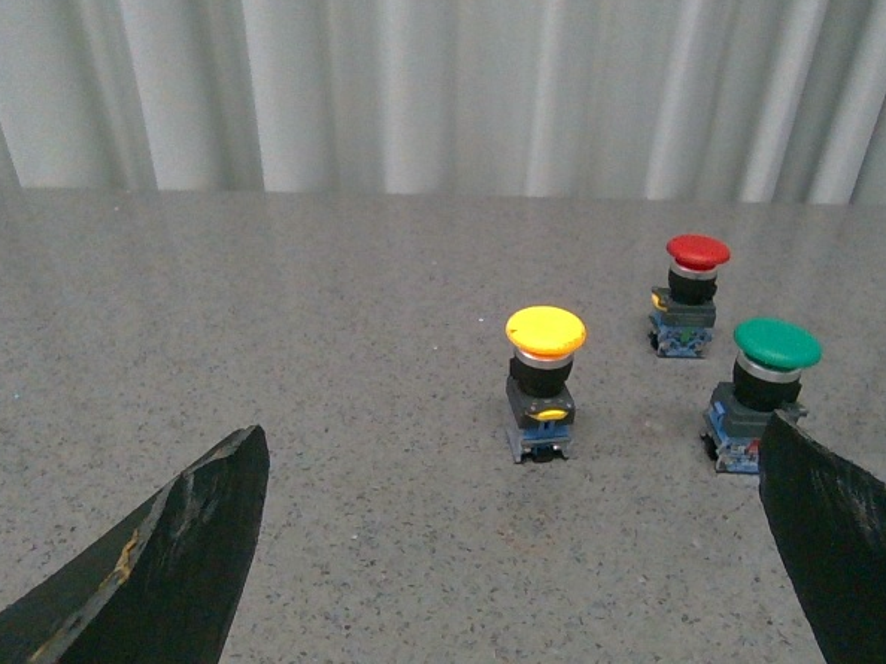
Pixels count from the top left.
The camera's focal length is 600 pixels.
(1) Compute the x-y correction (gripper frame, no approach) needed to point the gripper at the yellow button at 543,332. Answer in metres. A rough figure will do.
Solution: 0.04 m to the right and 0.08 m down.
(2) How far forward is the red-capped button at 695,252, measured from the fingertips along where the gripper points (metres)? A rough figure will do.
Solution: 0.26 m.
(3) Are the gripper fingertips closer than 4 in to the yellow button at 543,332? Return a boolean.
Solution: False
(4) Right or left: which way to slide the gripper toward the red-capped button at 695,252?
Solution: Right.
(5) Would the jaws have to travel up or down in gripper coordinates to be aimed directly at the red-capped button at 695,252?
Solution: Down.
